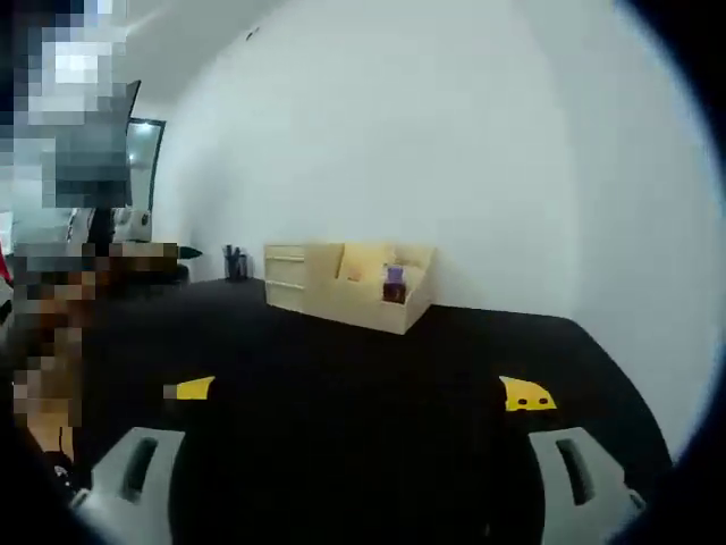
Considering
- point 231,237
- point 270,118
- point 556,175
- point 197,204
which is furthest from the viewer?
point 197,204

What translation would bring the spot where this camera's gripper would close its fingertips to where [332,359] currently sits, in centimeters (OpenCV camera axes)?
(-4.7, 6.2, 18.0)

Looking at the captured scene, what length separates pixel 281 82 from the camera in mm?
737

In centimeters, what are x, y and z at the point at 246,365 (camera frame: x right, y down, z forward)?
(-14.6, 12.0, 27.1)

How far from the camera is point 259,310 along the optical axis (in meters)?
0.51

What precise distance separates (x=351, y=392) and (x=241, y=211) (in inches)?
36.30

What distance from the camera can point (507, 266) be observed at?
0.48 m

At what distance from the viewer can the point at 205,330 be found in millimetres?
360

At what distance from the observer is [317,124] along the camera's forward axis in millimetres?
674

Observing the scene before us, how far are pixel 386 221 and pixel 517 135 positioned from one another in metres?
0.41

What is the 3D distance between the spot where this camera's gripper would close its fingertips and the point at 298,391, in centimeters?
14.6

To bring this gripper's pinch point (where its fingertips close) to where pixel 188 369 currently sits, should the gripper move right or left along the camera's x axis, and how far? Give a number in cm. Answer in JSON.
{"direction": "left", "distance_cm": 23.0}

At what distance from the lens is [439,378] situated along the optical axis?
9.97 inches

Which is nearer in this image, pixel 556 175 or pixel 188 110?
pixel 556 175

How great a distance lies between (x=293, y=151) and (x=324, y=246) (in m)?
0.44

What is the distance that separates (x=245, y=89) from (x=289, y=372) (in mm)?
1312

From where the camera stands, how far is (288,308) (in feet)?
1.71

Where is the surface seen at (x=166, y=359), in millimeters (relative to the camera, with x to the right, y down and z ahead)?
(-272, 123, 240)

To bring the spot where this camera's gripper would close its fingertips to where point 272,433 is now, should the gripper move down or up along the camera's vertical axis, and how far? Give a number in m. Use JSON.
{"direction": "down", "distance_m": 0.080}

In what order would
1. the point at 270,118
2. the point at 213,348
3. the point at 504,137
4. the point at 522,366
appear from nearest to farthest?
the point at 522,366 < the point at 213,348 < the point at 504,137 < the point at 270,118

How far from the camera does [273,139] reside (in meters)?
0.78

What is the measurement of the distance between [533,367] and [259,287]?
29.71 inches

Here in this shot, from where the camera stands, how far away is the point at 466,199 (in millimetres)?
498

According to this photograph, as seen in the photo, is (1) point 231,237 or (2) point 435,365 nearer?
(2) point 435,365

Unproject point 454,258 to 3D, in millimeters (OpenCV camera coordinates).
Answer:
(223, -33, 537)

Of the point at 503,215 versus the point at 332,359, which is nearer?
the point at 332,359

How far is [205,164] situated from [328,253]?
1.12 meters
